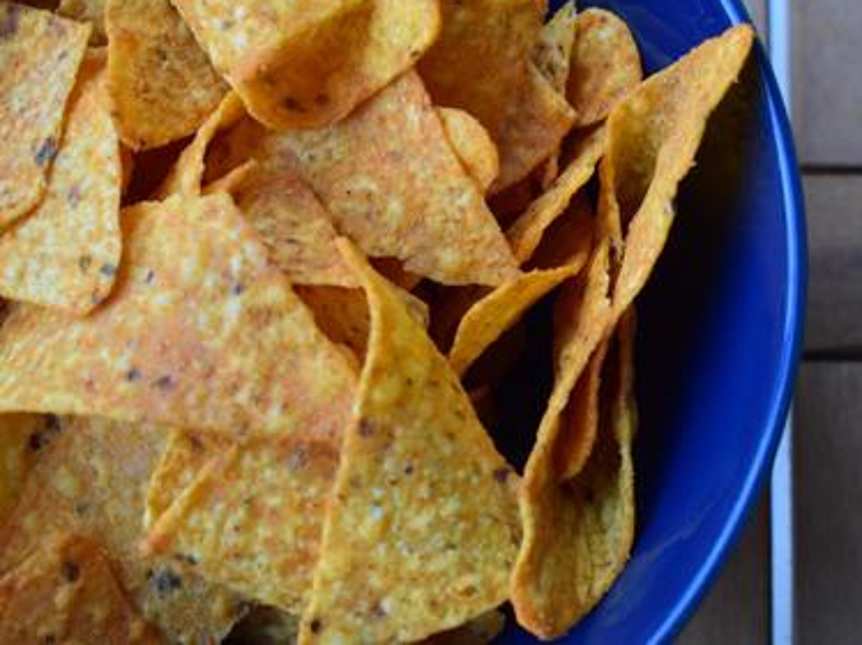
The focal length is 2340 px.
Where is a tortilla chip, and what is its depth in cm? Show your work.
Position in the image: (390, 185)
Edge pixels: (243, 125), (515, 266)
Span in pixels = √((515 - 243)² + (266 - 125)²) = 306 px
Real span ≈ 5.2 cm
Depth = focal length × real span / span in pixels = 2340 × 5.2 / 306 = 39.8 cm
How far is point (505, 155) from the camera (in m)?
0.407
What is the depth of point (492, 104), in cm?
40.8
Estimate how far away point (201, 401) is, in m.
0.374
